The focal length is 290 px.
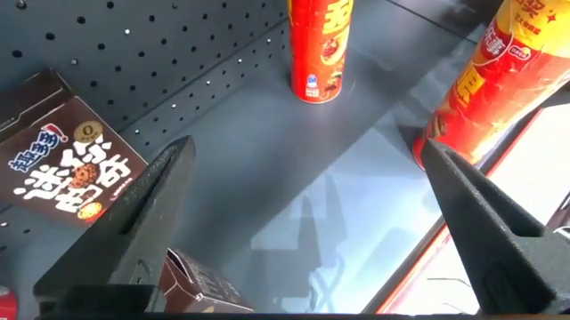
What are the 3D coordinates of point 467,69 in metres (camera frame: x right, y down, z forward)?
(0.148, -0.076, 0.240)

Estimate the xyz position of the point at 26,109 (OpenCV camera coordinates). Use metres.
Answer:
(-0.179, -0.037, 0.203)

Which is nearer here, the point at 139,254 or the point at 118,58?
the point at 139,254

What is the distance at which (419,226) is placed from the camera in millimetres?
301

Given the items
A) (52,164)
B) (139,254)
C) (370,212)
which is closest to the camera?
(139,254)

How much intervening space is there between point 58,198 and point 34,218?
0.280ft

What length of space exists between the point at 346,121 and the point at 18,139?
1.015 ft

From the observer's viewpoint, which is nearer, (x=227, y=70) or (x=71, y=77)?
(x=71, y=77)

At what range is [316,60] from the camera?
317 mm

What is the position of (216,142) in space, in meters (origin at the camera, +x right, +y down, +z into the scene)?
(-0.084, -0.025, 0.363)

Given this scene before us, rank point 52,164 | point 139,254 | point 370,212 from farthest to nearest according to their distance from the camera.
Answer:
point 370,212
point 52,164
point 139,254

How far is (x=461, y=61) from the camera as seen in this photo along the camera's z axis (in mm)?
409

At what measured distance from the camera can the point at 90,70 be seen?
25.3 cm

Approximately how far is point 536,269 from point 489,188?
31 millimetres

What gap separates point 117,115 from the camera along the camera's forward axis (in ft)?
0.976

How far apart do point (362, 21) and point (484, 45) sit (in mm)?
280

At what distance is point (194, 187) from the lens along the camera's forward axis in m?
0.337

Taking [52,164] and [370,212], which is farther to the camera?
[370,212]

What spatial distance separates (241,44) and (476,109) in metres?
0.257

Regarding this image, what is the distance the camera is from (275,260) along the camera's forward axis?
0.291m

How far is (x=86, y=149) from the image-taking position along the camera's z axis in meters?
0.241

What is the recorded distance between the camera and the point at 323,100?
37.7cm

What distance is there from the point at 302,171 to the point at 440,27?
0.323 m
